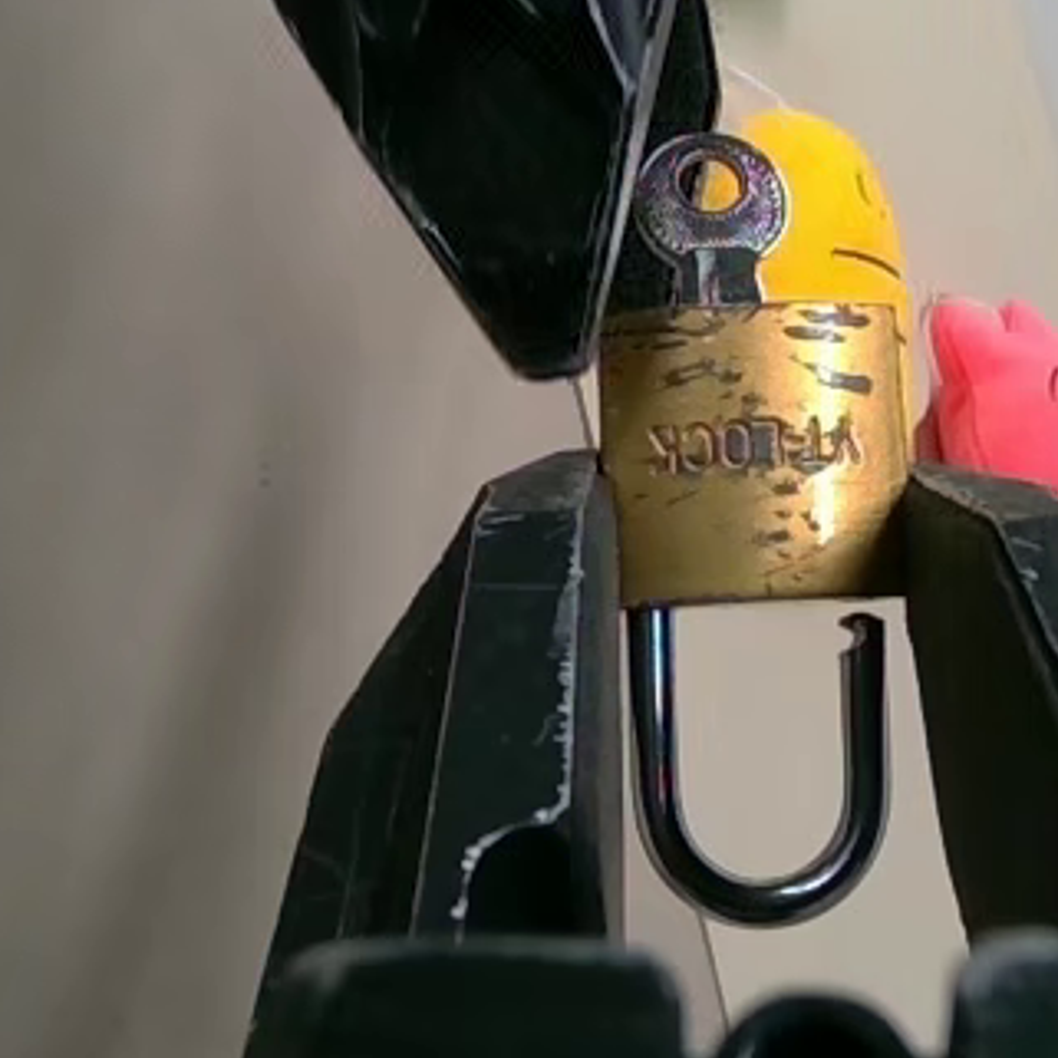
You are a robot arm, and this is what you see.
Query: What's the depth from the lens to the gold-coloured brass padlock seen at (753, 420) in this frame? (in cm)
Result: about 10.2 cm
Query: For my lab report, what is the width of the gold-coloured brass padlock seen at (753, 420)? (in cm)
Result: about 2.5 cm
